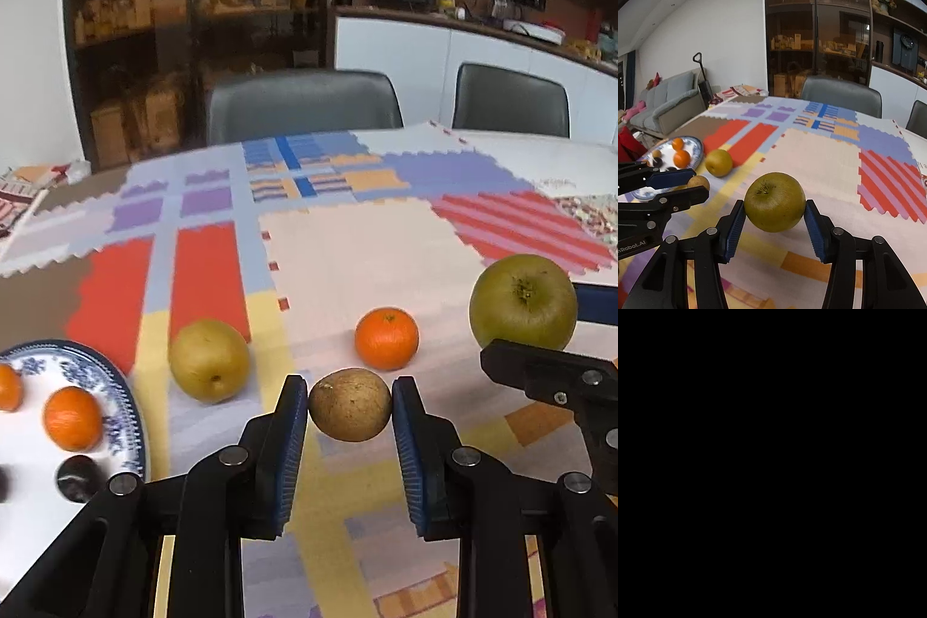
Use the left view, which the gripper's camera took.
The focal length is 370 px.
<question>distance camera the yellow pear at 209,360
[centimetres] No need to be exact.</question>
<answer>19</answer>
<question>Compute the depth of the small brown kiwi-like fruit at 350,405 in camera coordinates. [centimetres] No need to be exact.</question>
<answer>11</answer>
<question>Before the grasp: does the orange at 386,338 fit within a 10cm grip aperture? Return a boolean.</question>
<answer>true</answer>
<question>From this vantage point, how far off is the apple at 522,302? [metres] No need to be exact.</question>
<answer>0.14</answer>
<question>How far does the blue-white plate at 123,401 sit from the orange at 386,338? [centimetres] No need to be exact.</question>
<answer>17</answer>
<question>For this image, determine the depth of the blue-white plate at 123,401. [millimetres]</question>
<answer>190</answer>
